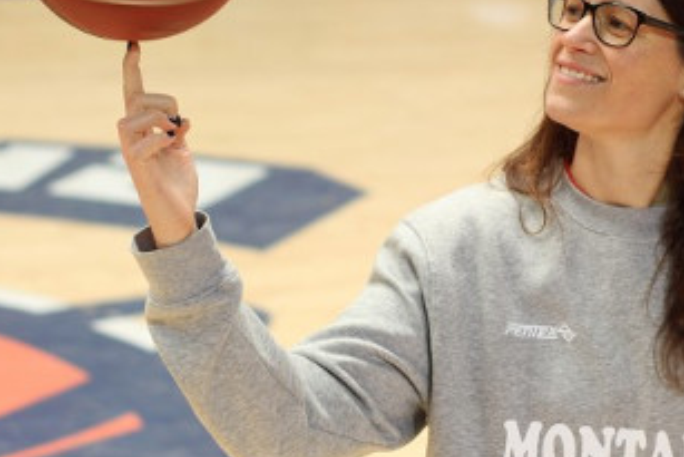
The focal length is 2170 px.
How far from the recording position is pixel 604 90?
2490 mm

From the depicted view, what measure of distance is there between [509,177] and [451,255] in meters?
0.15

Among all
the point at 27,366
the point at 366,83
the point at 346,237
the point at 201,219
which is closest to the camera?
the point at 201,219

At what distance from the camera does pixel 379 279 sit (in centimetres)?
253

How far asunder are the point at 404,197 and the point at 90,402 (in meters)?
1.85

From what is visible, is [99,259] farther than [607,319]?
Yes

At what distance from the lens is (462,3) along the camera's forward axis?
964 centimetres

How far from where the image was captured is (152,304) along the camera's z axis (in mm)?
2271

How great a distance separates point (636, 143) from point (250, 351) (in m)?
0.55

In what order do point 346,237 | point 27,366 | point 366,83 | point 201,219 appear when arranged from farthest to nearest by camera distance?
point 366,83, point 346,237, point 27,366, point 201,219

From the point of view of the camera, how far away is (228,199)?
664cm

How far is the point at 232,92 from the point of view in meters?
7.96

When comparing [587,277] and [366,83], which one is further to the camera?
[366,83]

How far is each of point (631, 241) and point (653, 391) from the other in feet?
0.57

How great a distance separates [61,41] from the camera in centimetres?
885

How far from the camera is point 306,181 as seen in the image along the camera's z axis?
6822 millimetres

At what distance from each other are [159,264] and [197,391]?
0.15m

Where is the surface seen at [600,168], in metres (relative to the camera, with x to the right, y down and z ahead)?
(0.30, -0.07, 2.53)

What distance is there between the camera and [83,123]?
745 centimetres

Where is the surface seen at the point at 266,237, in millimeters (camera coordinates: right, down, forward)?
(-218, 25, 6251)

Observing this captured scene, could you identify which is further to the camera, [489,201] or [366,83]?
[366,83]

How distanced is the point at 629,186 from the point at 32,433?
2.61m

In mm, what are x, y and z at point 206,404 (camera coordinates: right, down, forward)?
(-144, 186, 2310)
